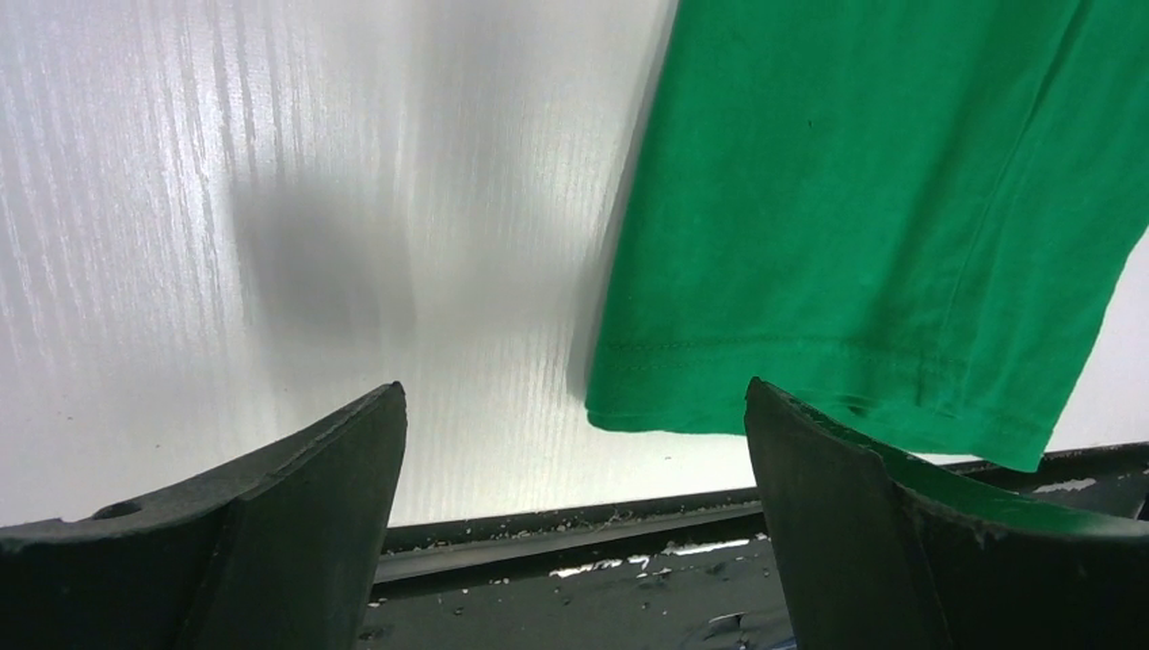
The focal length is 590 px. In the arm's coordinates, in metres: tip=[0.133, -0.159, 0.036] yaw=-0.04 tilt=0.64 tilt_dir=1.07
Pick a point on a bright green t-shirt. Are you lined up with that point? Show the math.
Bright green t-shirt: pixel (888, 210)
Going straight down, the gripper lands at: (545, 359)
Offset right in the image ~ 0.116 m
Offset up in the image ~ 0.041 m
Image right, in the arm's axes = (cos(yaw), sin(yaw)) = (cos(-0.04), sin(-0.04)) = (0.999, -0.040)
Image up, in the arm's axes = (-sin(yaw), cos(yaw)) = (0.040, 0.999)
Move = offset right * image right + offset up * image up = 0.116 * (0.999, -0.040) + 0.041 * (0.040, 0.999) = (0.118, 0.036) m
New position = tip + move = (0.133, -0.159) + (0.118, 0.036) = (0.251, -0.123) m
Distance to move = sqrt(0.118**2 + 0.036**2) = 0.123 m
Lined up (within 0.02 m)? 0.123 >= 0.02, so no
